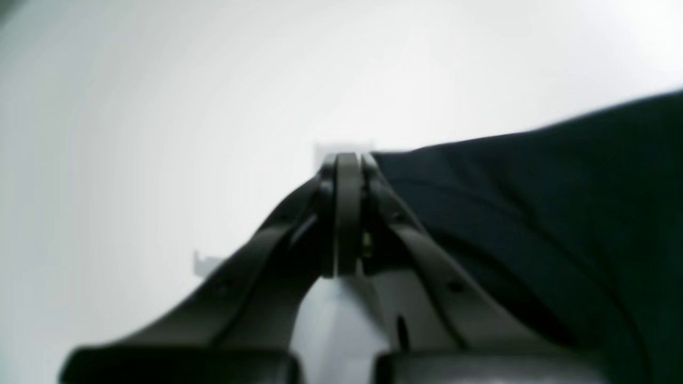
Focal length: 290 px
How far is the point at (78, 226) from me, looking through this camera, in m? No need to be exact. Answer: 0.22
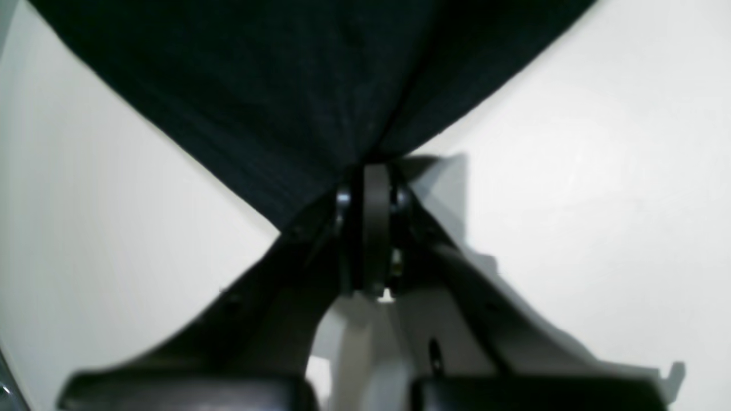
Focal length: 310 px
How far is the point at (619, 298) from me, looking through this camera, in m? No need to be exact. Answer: 0.12
